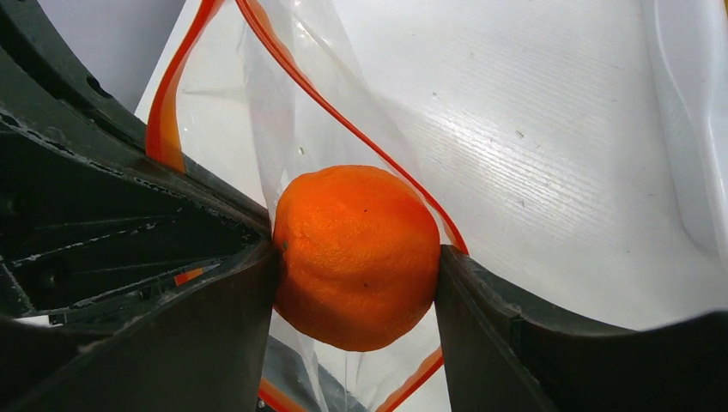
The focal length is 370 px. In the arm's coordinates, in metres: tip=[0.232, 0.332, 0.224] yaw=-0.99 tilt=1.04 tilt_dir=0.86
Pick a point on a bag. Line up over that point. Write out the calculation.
Bag: pixel (263, 77)
Spot straight below the gripper: (354, 249)
Gap right in the picture ≈ -0.232 m
Gap up in the picture ≈ 0.207 m
Picture right, in the arm's axes = (cos(yaw), sin(yaw)) = (cos(-0.99), sin(-0.99)) = (0.549, -0.836)
Picture up, in the arm's axes = (-sin(yaw), cos(yaw)) = (0.836, 0.549)
Move = gap right * picture right + gap up * picture up = -0.232 * (0.549, -0.836) + 0.207 * (0.836, 0.549) = (0.046, 0.308) m
Goal = tip + move = (0.232, 0.332) + (0.046, 0.308) = (0.278, 0.640) m
Distance to move = sqrt(0.046^2 + 0.308^2) = 0.311 m
Already lined up (within 0.02 m)? 0.311 >= 0.02, so no
